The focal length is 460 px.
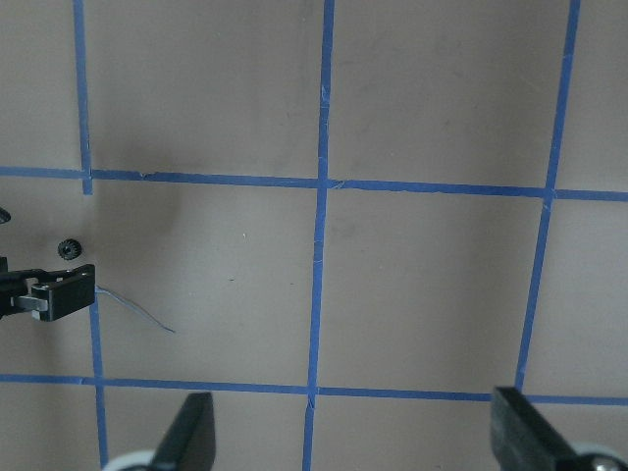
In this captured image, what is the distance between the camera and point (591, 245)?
0.491 m

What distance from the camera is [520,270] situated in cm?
49.6

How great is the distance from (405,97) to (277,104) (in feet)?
0.425

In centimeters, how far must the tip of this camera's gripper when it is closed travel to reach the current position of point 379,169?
34.3

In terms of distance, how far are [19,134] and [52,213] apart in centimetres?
8.6

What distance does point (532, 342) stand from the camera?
0.515m

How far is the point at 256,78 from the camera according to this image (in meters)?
0.455

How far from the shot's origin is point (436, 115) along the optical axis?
0.462 m

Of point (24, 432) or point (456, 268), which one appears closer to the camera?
point (456, 268)

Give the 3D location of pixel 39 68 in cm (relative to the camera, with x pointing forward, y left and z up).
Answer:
(45.3, 27.6, 16.7)

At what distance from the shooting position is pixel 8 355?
51.9cm

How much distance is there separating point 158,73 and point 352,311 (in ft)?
1.051

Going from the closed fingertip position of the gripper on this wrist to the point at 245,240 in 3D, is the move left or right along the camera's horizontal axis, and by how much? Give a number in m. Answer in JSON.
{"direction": "left", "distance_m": 0.087}

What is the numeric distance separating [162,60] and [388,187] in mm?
260

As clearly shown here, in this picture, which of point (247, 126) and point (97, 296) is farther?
point (97, 296)

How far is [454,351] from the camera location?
517 millimetres

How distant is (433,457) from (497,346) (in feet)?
0.516

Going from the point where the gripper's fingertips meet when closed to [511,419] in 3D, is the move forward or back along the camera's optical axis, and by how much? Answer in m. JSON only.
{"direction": "back", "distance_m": 0.031}

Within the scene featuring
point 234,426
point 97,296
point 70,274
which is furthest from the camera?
point 234,426

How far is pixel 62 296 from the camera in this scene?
398 millimetres

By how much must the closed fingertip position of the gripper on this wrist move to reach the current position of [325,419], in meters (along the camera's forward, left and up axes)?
(0.376, 0.001, -0.158)

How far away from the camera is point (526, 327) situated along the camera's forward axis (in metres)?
0.511

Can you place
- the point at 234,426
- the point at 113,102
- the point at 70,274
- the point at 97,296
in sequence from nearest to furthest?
1. the point at 70,274
2. the point at 113,102
3. the point at 97,296
4. the point at 234,426

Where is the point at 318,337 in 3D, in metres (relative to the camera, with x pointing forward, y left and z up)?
(0.514, -0.003, -0.114)

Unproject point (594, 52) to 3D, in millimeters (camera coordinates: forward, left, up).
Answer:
(449, -275, 181)

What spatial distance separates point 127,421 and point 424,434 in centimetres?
35.1
